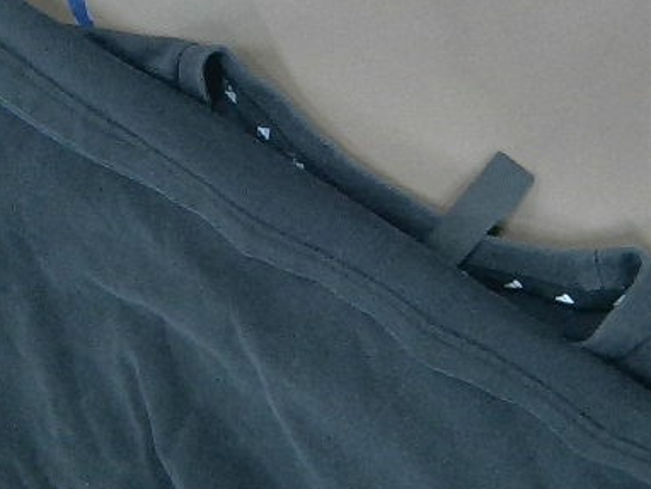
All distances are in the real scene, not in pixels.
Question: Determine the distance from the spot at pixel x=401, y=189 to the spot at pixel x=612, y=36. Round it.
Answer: 4 inches

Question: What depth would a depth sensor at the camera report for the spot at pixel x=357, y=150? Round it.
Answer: 12 inches

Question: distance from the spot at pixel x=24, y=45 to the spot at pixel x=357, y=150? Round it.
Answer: 6 inches

